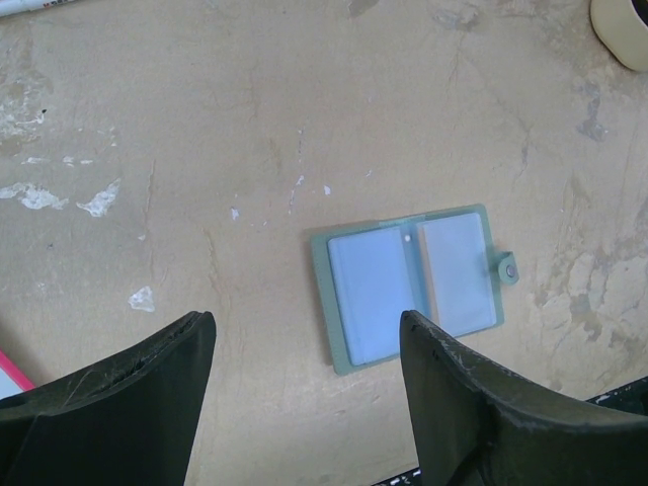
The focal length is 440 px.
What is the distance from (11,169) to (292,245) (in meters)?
0.185

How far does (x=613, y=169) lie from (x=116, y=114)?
432mm

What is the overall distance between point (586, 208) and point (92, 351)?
42.5 centimetres

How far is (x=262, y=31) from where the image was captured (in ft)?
1.049

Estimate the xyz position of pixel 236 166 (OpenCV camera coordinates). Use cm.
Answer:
(-6.2, -5.4, 31.1)

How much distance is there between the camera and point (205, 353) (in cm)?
13.6

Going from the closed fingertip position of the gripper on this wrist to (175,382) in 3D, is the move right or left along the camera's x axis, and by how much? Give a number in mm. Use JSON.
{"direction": "left", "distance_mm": 31}

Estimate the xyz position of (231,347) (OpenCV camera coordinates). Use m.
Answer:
(-0.065, 0.074, 0.306)

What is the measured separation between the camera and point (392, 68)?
0.349 meters

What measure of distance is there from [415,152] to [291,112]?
4.13 inches

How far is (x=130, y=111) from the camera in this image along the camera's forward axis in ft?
0.959

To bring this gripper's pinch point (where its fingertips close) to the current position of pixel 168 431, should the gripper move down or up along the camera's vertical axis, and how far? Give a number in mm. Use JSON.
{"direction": "down", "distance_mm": 19}

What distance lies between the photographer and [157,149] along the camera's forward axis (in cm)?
29.6

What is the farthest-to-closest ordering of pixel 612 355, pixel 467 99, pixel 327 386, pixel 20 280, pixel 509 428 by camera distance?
pixel 612 355 → pixel 467 99 → pixel 327 386 → pixel 20 280 → pixel 509 428

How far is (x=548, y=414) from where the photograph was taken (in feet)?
0.205

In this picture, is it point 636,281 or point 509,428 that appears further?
point 636,281

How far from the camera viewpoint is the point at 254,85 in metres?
0.317

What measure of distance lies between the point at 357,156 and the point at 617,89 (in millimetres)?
282

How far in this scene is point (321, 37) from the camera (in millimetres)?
333

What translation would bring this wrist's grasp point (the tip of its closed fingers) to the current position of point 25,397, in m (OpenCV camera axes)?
(-0.046, 0.001, -0.072)

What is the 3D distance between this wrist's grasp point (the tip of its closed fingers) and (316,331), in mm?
180

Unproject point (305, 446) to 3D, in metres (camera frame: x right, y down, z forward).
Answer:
(-0.014, 0.150, 0.319)

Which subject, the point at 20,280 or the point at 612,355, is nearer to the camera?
the point at 20,280

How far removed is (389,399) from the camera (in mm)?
338

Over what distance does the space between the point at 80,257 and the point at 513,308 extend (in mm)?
339

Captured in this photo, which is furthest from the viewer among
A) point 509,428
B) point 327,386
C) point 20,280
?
point 327,386

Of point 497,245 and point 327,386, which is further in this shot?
point 497,245
